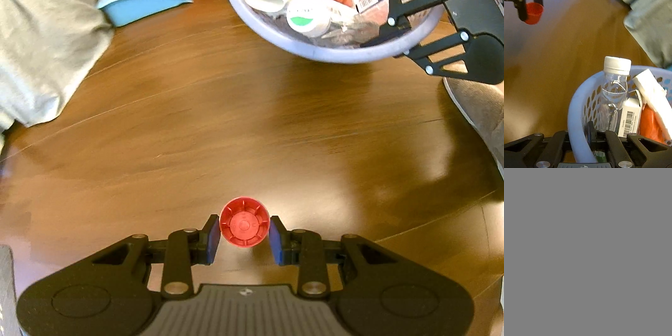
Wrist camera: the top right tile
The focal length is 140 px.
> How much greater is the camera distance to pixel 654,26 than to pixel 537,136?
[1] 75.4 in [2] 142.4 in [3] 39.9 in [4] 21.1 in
4
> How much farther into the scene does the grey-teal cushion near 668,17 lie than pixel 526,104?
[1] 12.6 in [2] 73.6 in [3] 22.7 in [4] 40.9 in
1
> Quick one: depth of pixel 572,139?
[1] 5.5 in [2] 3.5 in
2
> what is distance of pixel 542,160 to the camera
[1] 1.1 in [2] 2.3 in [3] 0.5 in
2
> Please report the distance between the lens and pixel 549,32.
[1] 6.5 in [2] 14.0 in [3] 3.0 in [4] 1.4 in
2
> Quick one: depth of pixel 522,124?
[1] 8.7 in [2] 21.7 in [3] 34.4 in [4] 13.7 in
1
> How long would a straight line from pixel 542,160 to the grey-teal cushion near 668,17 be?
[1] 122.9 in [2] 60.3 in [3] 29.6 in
3
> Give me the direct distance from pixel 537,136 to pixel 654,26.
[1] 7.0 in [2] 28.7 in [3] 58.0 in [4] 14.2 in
2
